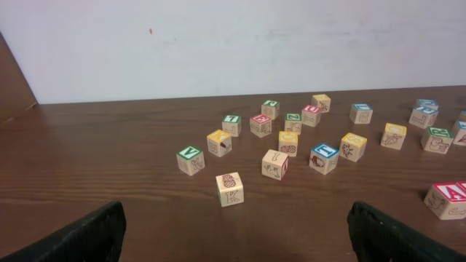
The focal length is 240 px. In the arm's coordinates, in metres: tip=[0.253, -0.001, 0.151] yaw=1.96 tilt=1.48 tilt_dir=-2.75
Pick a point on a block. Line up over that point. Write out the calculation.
Block: pixel (445, 199)
Going straight down, the gripper lands: below the image
Error right in the image ≈ 0.234 m
Error up in the image ≈ 0.123 m
Image right, in the arm's axes = (cos(yaw), sin(yaw)) = (cos(1.96), sin(1.96)) = (-0.379, 0.925)
Image up, in the arm's axes = (-sin(yaw), cos(yaw)) = (-0.925, -0.379)
Move = error right × image right + error up × image up = 0.234 × (-0.379, 0.925) + 0.123 × (-0.925, -0.379) = (-0.202, 0.170) m
Goal = tip + move = (0.253, -0.001) + (-0.202, 0.170) = (0.051, 0.169) m
Length of the move = √((-0.202)² + 0.170²) = 0.264 m
Lined up already (within 0.02 m)? 0.264 ≥ 0.02, so no
